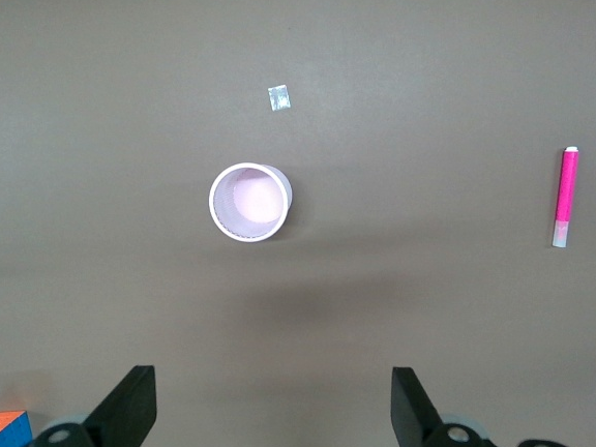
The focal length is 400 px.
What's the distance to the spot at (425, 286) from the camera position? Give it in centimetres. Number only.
55.7

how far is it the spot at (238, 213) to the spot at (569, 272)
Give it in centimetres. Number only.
45.9

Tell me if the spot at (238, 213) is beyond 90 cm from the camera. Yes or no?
no

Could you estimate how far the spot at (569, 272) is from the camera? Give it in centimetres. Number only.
54.3

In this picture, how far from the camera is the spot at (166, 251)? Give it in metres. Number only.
0.569

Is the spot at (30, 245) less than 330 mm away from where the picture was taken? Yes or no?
no

